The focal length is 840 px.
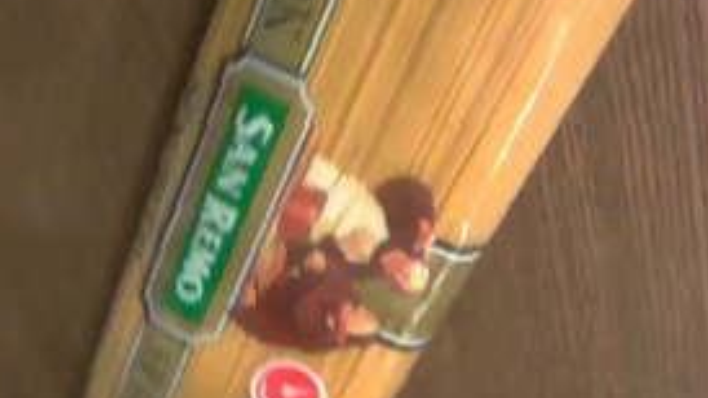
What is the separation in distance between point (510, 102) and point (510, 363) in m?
0.085

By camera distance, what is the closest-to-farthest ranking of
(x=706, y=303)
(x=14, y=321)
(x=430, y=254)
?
(x=430, y=254)
(x=706, y=303)
(x=14, y=321)

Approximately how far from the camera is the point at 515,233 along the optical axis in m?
0.234

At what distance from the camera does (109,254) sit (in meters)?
0.258

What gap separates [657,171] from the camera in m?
0.223

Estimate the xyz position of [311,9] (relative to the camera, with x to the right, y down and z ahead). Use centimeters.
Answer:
(-1.0, -4.2, 19.0)

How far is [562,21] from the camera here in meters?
0.190

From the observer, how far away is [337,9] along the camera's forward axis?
19.0 cm

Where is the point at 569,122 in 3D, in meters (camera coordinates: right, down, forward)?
(0.051, -0.018, 0.222)

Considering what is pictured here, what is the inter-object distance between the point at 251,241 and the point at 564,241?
82 millimetres

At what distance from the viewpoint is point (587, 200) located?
0.228 meters

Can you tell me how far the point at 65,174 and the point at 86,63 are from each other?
37 millimetres

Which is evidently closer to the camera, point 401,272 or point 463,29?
point 463,29

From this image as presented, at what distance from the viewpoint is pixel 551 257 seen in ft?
0.771

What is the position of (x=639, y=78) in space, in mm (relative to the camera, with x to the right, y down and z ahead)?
(65, -27, 216)

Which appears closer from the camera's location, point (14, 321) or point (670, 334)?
point (670, 334)

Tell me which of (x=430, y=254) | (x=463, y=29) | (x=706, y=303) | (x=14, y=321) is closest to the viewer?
(x=463, y=29)

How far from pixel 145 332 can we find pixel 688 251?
0.464 ft

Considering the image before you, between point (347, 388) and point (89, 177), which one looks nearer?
point (347, 388)

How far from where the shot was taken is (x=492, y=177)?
205 mm

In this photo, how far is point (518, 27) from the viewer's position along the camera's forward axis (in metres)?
0.190

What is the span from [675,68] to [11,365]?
224mm

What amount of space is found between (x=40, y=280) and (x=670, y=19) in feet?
0.639
